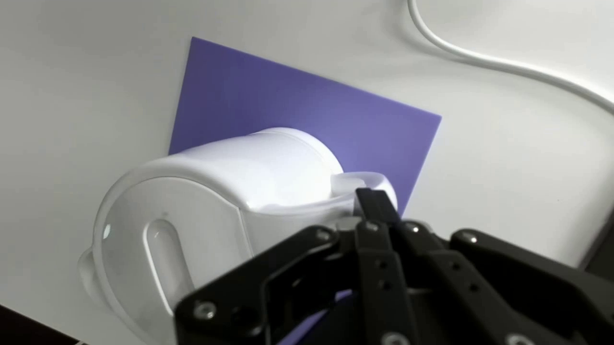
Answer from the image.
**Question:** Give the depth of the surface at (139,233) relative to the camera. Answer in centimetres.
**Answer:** ~19.6 cm

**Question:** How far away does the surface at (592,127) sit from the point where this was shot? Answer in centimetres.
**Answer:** ~28.5 cm

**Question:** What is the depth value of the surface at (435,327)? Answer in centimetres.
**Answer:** ~8.4 cm

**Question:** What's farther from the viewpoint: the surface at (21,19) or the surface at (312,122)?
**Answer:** the surface at (21,19)

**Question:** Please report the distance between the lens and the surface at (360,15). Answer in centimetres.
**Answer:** ~31.7 cm

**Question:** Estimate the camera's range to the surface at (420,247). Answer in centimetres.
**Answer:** ~11.3 cm

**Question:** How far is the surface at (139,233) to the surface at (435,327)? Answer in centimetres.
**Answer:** ~16.8 cm

